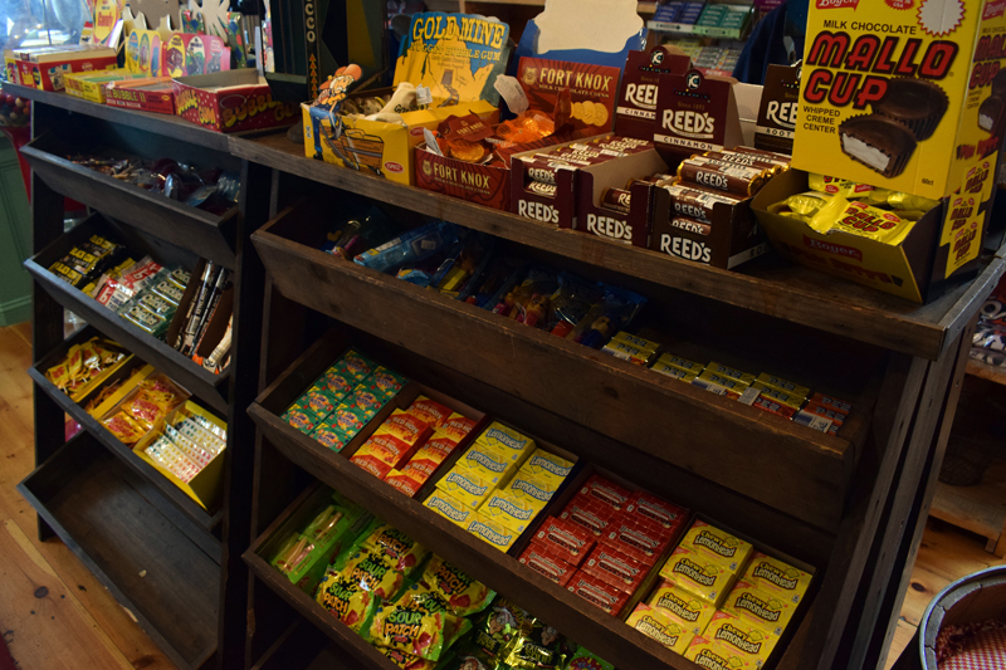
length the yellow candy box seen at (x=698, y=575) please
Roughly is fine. 7 centimetres.
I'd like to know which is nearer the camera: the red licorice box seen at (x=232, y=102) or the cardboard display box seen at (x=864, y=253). The cardboard display box is nearer the lens.
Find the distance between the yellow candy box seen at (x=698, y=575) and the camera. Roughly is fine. It's 94 centimetres away.
